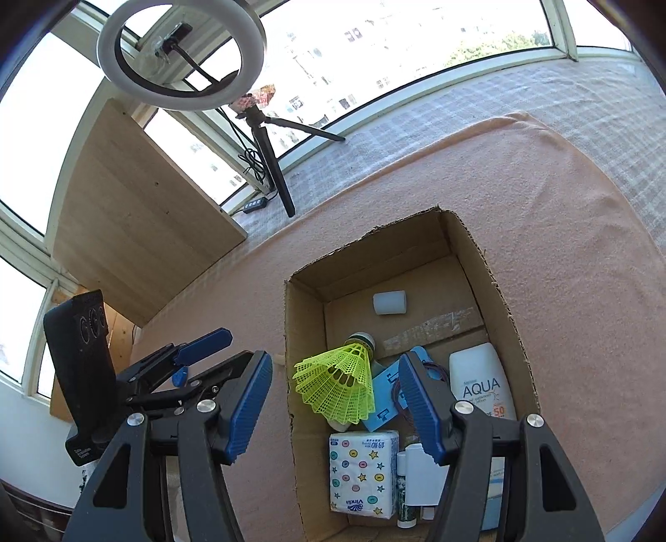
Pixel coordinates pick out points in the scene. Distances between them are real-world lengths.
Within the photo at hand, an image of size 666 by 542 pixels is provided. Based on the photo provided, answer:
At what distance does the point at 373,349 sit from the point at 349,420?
0.068 meters

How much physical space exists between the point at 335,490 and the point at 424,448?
0.143 m

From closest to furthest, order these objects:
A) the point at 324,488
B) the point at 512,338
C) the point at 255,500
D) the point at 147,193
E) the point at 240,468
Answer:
the point at 512,338
the point at 324,488
the point at 255,500
the point at 240,468
the point at 147,193

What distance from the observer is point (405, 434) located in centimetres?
18.2

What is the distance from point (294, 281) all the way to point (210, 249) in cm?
32.0

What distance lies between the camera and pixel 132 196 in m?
0.359

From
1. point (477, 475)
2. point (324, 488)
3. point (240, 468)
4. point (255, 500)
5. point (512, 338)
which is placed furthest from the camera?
point (240, 468)

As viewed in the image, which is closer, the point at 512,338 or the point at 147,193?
the point at 512,338

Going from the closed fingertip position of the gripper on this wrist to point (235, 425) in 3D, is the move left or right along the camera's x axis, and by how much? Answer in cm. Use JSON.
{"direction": "left", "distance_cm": 3.3}

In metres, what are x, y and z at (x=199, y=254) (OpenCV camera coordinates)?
(-0.282, -0.074, 0.480)

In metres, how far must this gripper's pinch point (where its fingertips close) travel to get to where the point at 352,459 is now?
0.103

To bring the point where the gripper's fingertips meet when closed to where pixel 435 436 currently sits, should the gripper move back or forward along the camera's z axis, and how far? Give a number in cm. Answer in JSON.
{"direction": "back", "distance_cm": 6.3}

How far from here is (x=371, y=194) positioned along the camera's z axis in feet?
1.085

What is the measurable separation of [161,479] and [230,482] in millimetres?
293

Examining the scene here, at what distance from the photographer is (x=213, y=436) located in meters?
0.065

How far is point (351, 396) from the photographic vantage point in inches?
7.01

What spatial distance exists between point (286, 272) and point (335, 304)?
0.111 meters

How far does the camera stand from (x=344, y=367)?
0.584 ft

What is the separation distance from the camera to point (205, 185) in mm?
517

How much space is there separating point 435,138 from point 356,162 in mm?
135

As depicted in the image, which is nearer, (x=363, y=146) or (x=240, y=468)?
(x=240, y=468)

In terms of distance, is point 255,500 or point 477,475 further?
point 255,500

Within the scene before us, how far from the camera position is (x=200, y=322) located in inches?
17.37

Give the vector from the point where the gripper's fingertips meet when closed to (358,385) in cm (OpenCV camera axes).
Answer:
(1.6, 3.3, 4.8)

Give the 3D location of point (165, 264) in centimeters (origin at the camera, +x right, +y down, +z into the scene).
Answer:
(-38.3, -5.7, 48.8)

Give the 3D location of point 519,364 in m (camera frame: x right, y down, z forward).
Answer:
(0.114, 0.046, 0.124)

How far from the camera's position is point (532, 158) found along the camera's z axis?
0.216 meters
